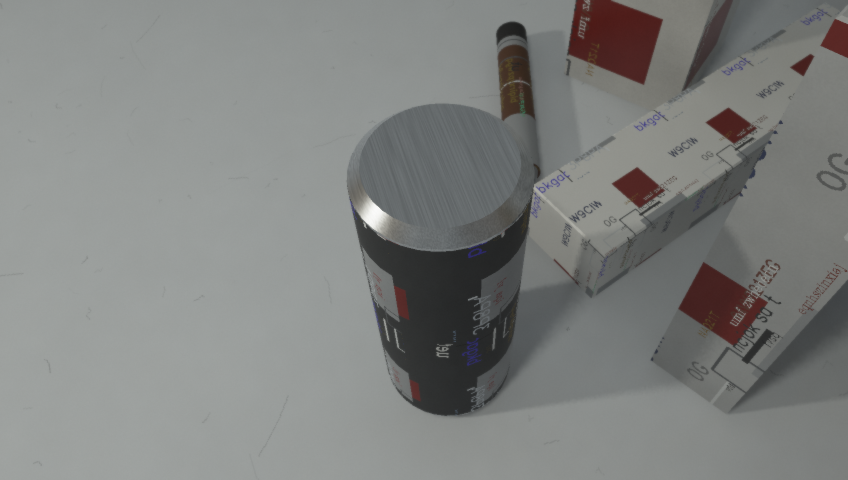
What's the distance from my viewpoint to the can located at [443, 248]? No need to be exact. 181 mm
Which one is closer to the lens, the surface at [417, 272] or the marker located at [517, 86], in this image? the surface at [417, 272]
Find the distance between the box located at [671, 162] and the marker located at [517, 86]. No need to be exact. 97 mm
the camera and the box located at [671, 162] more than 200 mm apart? yep
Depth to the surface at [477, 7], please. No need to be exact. 436 mm
